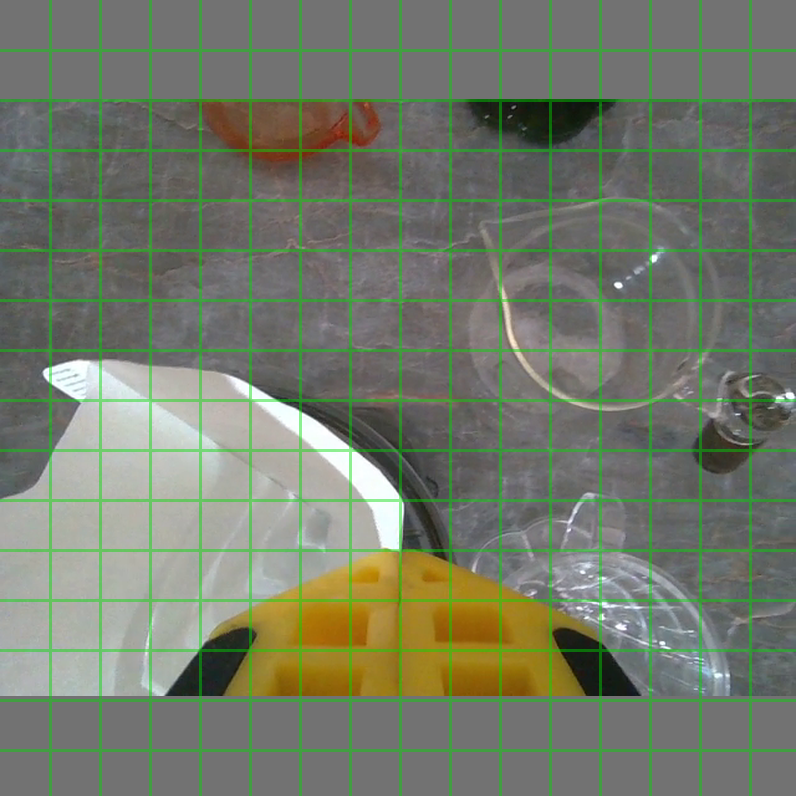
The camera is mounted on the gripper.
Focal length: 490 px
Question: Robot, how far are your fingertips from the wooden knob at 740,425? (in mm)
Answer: 146 mm

